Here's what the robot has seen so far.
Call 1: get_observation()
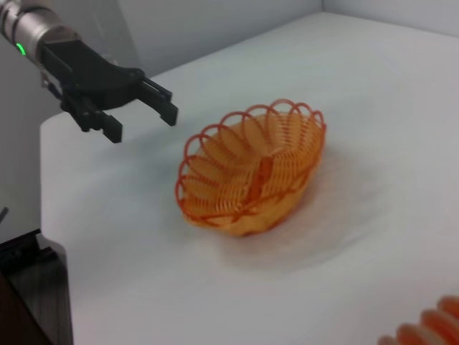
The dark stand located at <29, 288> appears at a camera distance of 1584 mm.
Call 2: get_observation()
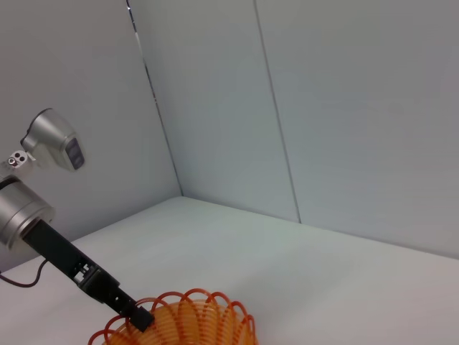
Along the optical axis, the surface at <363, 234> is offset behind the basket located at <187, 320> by 138 mm.
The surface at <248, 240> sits 646 mm from the camera.
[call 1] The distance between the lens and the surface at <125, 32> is 829 mm.
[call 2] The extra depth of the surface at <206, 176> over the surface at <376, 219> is 313 mm.
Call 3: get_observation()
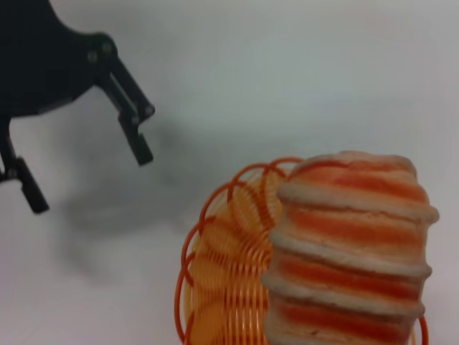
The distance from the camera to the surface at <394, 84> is 363 mm.
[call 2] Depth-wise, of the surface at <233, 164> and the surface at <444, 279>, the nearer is the surface at <444, 279>.
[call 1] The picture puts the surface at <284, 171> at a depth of 414 mm.
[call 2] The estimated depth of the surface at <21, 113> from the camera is 779 mm.
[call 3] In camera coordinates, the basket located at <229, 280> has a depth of 267 mm.
